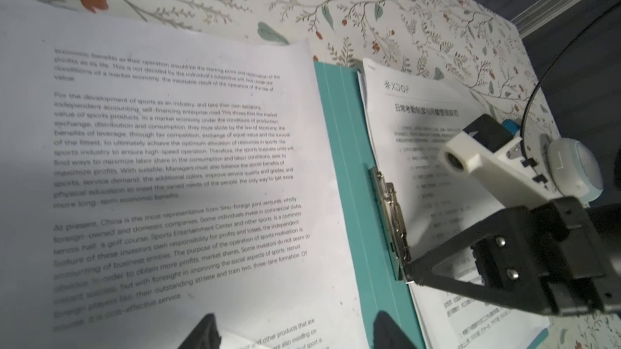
Tell me the along-axis distance from the gripper's tips to the metal clip. No need to be exact. Answer in a sentence. Answer: The approach depth from the fingertips to the metal clip is about 130 mm.
how far is the titled sheet at (477,335) in front of gripper along the direction its pointing
No need to be exact. Answer in a sentence. Answer: The forward offset of the titled sheet at (477,335) from the gripper's fingertips along the gripper's axis is 93 mm.
Determine the lateral and vertical displacement of the end effector required to align it with the titled sheet at (477,335) in the gripper's own frame. No need to be exact. Answer in a sentence. Answer: The planar move that aligns the end effector with the titled sheet at (477,335) is 177 mm to the right and 145 mm down.
How far must I translate sideways so my jaws align with the metal clip? No need to be exact. Answer in a sentence. Answer: The horizontal offset in the image from the tool tip to the metal clip is 89 mm to the right.
